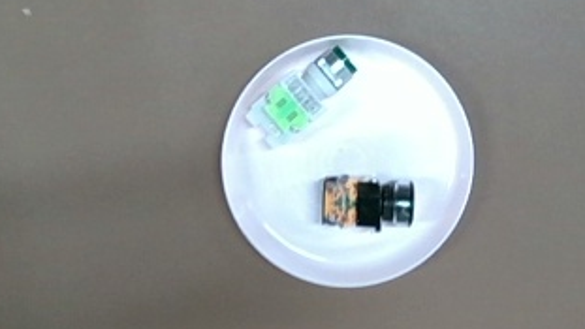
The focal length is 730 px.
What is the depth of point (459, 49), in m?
0.530
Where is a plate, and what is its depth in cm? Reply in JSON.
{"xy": [397, 126], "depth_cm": 54.0}
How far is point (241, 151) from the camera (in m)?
0.538
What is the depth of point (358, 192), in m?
0.531
